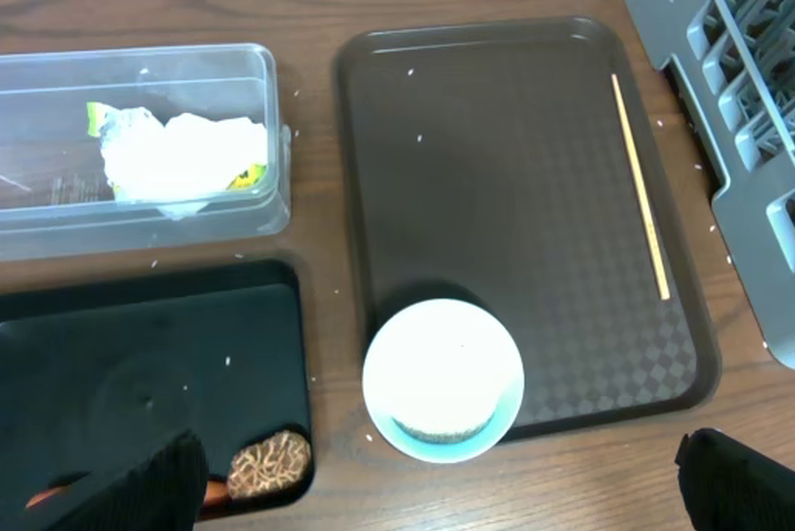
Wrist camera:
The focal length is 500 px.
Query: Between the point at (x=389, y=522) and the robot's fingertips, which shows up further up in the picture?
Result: In the picture, the robot's fingertips appear further up.
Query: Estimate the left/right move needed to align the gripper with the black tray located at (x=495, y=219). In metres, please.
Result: 0.045m to the right.
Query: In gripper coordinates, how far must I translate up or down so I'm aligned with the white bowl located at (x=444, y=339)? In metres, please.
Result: It's 0.153m down in the gripper's frame.
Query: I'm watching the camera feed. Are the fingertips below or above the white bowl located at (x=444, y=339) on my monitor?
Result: In the image, the fingertips are below the white bowl located at (x=444, y=339).
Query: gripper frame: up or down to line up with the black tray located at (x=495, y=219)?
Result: It's down.
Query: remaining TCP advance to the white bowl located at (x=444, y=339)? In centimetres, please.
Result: About 27.8cm along the axis.
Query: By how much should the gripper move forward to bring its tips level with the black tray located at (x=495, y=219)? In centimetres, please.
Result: 37.3cm.
